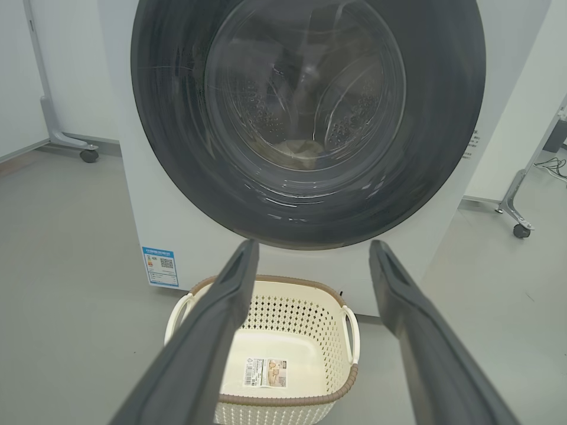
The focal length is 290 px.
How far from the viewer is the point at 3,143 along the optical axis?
37.65 inches

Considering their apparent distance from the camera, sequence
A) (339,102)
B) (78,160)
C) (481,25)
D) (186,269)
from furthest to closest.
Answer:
(78,160)
(186,269)
(339,102)
(481,25)

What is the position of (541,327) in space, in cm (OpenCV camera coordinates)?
(66.5, 30.0, 67.1)

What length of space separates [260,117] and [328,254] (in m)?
0.280

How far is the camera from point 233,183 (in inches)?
18.97

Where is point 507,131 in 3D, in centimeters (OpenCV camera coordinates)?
(83.2, -30.1, 97.8)

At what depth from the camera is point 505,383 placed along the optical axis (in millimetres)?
540

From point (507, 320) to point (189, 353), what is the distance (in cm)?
89.5

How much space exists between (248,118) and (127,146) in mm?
202

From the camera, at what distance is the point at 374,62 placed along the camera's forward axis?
14.98 inches

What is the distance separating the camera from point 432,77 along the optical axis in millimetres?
353

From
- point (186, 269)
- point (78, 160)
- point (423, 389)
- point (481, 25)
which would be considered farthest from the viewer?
point (78, 160)

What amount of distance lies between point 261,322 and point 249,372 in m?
0.094

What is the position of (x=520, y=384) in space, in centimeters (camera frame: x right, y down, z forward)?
(48.9, 36.0, 54.3)

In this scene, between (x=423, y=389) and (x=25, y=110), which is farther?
(x=25, y=110)

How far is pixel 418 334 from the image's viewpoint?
2.63 inches

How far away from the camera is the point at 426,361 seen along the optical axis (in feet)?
0.202

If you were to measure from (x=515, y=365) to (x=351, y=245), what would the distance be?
0.474m

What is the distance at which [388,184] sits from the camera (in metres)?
0.435

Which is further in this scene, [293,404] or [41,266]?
[41,266]

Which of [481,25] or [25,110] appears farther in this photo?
[25,110]

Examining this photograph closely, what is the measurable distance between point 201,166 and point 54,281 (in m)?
0.502

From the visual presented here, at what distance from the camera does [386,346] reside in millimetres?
606
